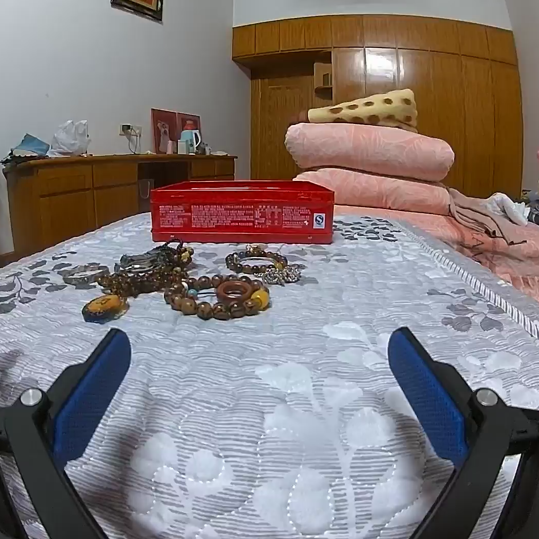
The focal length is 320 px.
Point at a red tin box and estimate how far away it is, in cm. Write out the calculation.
Position in the image: (265, 212)
Endpoints: (151, 210), (332, 212)
Apparent size = √((332 - 151)² + (212 - 210)²) = 181 px
Real size ≈ 23.8 cm
Depth = focal length · real size / apparent size = 320 · 23.8 / 181 = 42.1 cm
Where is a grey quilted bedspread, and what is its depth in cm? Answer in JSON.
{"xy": [263, 443], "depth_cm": 10.4}
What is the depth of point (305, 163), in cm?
120.1
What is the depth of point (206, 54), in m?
3.132
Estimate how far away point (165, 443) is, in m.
0.101
